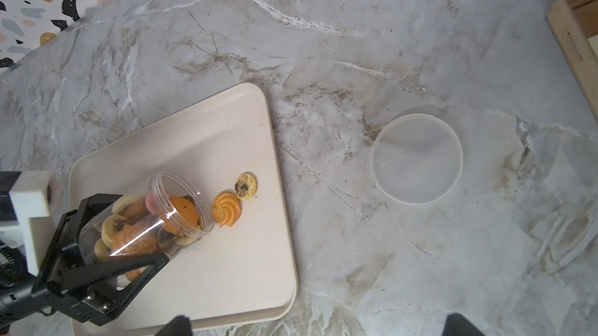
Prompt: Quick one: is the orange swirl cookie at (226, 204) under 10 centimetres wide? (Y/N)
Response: Y

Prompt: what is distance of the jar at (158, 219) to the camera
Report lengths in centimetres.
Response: 26.3

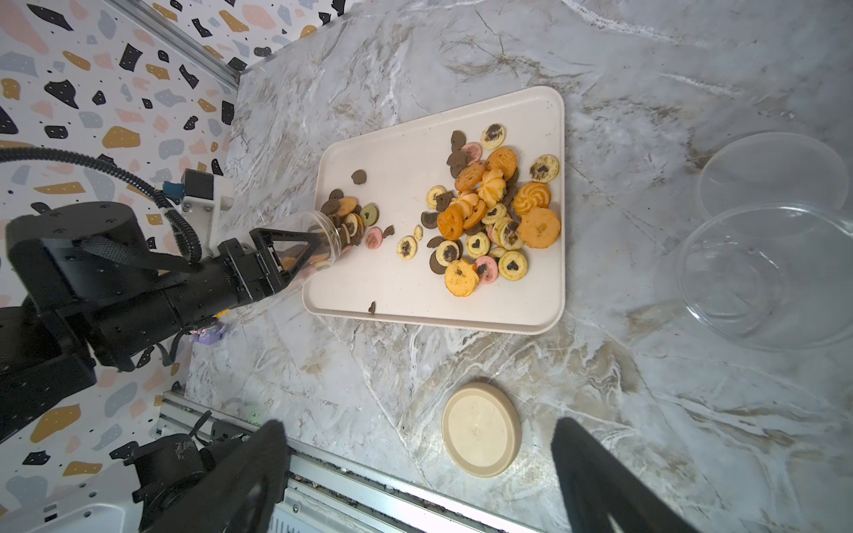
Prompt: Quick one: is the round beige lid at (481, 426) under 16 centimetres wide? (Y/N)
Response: Y

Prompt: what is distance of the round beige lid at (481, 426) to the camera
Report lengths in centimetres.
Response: 30.7

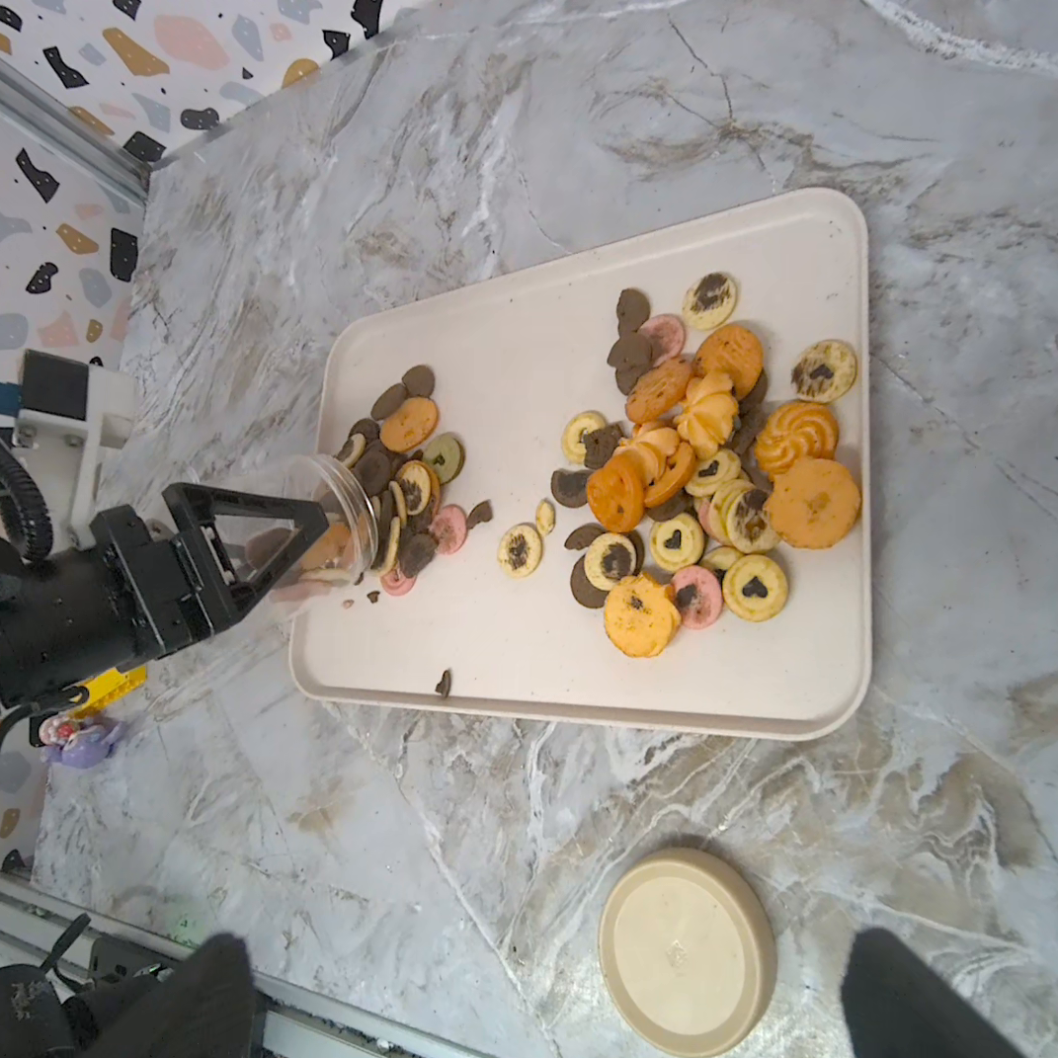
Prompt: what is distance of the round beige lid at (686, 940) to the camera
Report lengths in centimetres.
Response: 30.7

